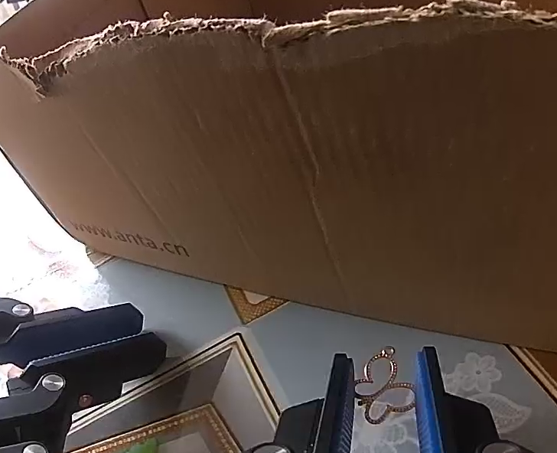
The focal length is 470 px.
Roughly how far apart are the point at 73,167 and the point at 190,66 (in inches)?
3.45

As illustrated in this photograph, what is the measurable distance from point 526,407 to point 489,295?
0.04m

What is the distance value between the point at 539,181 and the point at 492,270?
0.04 metres

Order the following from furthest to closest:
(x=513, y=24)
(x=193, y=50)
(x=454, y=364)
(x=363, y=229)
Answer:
1. (x=454, y=364)
2. (x=363, y=229)
3. (x=193, y=50)
4. (x=513, y=24)

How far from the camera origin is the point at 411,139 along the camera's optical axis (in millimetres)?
86

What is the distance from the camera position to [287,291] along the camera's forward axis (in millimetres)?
166

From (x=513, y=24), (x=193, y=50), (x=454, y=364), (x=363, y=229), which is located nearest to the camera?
(x=513, y=24)

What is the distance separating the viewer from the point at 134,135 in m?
0.13

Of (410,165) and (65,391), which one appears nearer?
(410,165)

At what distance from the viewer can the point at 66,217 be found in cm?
20.9

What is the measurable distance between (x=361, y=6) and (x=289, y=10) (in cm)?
5.4

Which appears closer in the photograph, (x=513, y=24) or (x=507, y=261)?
(x=513, y=24)

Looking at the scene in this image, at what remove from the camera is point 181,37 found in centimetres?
8.9

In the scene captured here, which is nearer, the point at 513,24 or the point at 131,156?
the point at 513,24

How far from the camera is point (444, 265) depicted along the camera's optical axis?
114mm

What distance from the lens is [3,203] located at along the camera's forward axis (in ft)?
0.96

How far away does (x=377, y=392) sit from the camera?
13.5 cm

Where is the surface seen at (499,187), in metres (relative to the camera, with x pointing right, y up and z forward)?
(0.043, 0.008, 0.086)

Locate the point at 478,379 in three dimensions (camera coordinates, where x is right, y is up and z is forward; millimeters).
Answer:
(61, -48, 131)

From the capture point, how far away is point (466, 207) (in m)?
0.10

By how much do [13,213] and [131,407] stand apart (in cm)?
18.5

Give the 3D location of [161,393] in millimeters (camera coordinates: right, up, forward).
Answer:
(-46, -60, 163)
